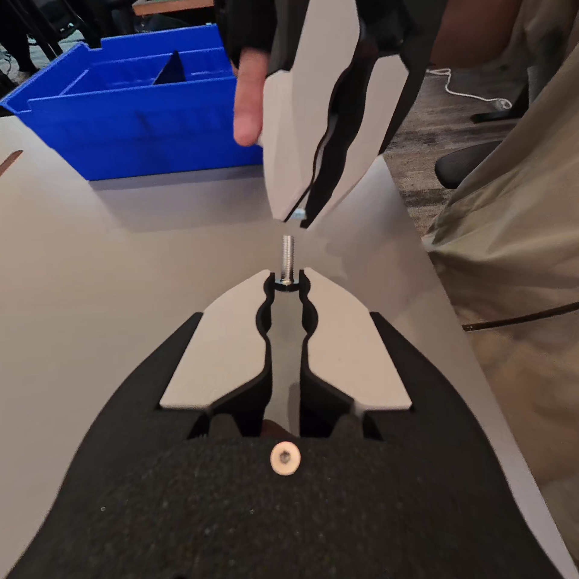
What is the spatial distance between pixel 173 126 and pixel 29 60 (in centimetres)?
407.1

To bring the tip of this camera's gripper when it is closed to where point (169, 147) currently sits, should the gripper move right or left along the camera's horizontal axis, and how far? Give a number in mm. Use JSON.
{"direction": "left", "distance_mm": 153}

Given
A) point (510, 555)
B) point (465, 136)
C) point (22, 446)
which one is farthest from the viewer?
point (465, 136)

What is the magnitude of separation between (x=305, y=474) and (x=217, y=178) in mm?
356

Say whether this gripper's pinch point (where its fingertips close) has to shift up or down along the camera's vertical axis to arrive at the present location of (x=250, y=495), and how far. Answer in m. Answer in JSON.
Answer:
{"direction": "down", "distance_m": 0.047}

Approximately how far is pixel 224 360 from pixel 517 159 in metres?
0.358

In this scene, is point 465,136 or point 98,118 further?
point 465,136

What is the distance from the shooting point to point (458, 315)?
0.283 meters

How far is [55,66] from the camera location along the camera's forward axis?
326 mm

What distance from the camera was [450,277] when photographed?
302 mm

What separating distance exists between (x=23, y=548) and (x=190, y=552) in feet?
0.707

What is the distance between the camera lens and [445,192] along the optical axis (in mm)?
1308

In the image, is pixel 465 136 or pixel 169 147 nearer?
pixel 169 147

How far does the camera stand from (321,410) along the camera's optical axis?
7.3 centimetres

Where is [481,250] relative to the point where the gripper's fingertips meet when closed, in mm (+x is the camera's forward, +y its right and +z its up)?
(121, 210, 33)

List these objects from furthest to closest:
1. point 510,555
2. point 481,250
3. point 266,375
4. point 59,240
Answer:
point 59,240
point 481,250
point 266,375
point 510,555

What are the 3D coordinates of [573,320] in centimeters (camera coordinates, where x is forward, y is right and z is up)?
(19.7, 23.0, -2.5)

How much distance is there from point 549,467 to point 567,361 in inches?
3.35

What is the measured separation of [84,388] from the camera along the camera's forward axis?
0.196 metres

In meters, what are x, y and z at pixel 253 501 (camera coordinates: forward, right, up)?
(0.043, -0.006, -0.038)

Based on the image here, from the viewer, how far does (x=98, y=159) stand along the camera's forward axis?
32.2 centimetres

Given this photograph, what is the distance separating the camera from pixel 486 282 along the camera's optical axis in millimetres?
263

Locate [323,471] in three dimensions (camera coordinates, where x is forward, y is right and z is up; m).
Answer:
(0.047, 0.007, -0.035)

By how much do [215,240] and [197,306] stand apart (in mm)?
83

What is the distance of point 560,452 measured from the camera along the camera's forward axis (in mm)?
188

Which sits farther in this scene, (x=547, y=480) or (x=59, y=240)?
(x=59, y=240)

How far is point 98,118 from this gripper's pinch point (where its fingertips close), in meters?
0.315
